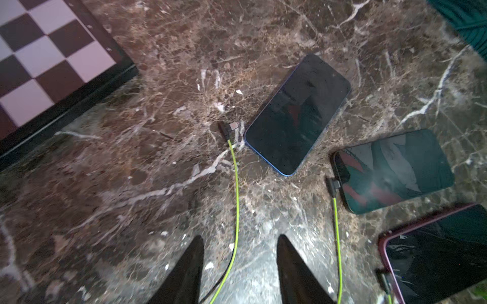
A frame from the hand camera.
The straight-line distance between the gripper tips and the blue-edged phone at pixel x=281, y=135 is 13.1 cm.
